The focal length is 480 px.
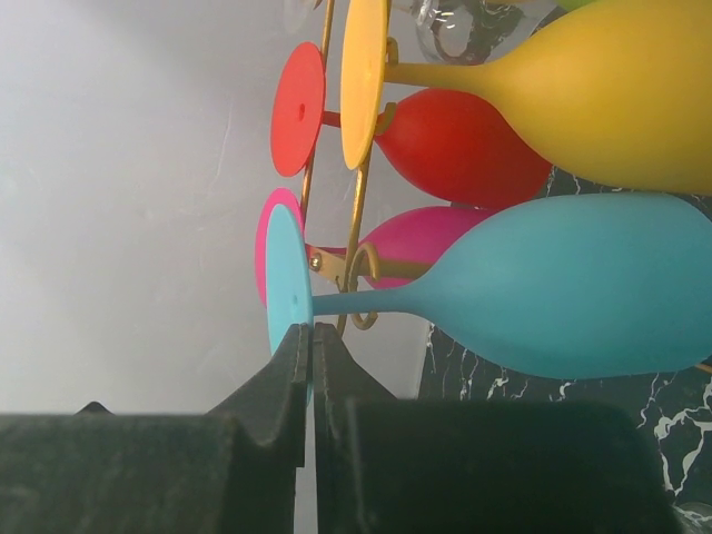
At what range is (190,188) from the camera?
24.57 inches

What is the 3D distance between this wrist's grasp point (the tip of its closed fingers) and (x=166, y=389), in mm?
594

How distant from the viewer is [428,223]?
12.79 inches

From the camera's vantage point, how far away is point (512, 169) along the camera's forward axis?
32.5 centimetres

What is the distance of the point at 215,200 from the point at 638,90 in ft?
1.810

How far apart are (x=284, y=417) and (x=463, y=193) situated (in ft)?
0.918

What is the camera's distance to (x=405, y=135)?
31.2 centimetres

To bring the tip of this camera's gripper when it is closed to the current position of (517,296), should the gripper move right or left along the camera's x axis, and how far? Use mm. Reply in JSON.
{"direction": "right", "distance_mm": 67}

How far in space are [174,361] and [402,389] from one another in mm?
374

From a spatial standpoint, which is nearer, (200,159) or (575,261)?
(575,261)

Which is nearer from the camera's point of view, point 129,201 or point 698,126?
point 698,126

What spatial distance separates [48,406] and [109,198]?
0.289m

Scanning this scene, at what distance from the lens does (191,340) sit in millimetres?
664

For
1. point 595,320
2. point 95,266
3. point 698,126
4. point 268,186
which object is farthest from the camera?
point 268,186

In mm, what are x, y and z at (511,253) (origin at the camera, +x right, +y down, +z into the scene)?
(47, -4, 150)

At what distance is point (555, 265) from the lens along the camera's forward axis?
14.5cm

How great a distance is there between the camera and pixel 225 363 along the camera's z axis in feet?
2.263

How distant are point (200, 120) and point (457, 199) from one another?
0.409 m

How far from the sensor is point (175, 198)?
61.8 centimetres

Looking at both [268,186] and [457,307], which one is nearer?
[457,307]

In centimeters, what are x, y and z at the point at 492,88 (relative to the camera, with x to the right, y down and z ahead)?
(5.4, -7.1, 19.6)

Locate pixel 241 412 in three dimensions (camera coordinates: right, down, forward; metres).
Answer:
(-0.019, 0.024, 0.078)

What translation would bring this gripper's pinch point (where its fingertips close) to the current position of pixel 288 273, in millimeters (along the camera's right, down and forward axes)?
(-3, -17, 10)

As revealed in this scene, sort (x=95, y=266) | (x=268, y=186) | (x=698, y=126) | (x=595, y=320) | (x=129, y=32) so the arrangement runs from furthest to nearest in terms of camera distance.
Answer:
(x=268, y=186) > (x=95, y=266) > (x=129, y=32) > (x=698, y=126) > (x=595, y=320)

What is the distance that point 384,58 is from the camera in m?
0.176

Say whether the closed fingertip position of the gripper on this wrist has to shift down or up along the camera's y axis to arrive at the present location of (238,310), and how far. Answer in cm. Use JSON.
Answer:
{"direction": "down", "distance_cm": 4.4}
